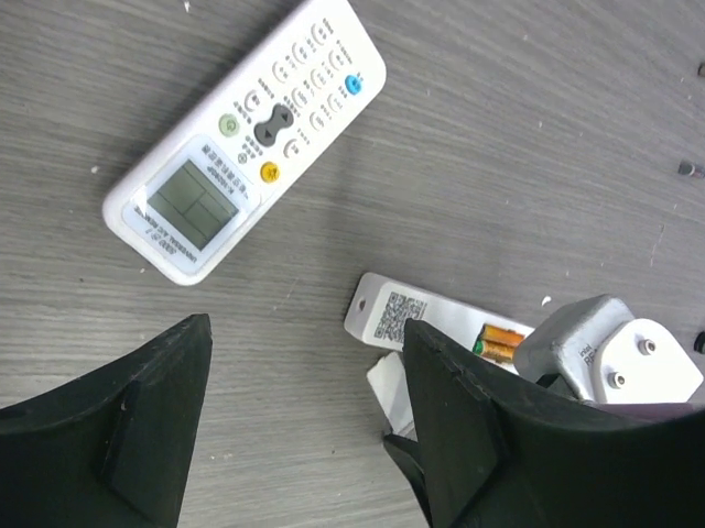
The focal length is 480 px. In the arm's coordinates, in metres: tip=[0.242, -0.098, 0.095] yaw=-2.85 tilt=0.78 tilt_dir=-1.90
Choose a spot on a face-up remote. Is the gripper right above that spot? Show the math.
Face-up remote: pixel (215, 175)
Where the gripper would land: (216, 264)
Error right in the image ≈ -0.006 m
Error up in the image ≈ 0.043 m
Image right, in the arm's axes = (cos(yaw), sin(yaw)) = (cos(-2.85), sin(-2.85)) = (-0.958, -0.287)
Image up, in the arm's axes = (-sin(yaw), cos(yaw)) = (0.287, -0.958)
Move = error right × image right + error up × image up = -0.006 × (-0.958, -0.287) + 0.043 × (0.287, -0.958) = (0.018, -0.039) m
Goal = tip + move = (0.242, -0.098) + (0.018, -0.039) = (0.260, -0.137) m
Length of the move = √(0.018² + (-0.039)²) = 0.043 m
Lined up (within 0.02 m)? 0.043 ≥ 0.02, so no
